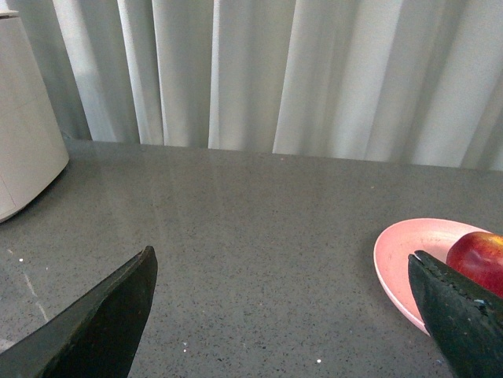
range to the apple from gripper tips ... 36 cm
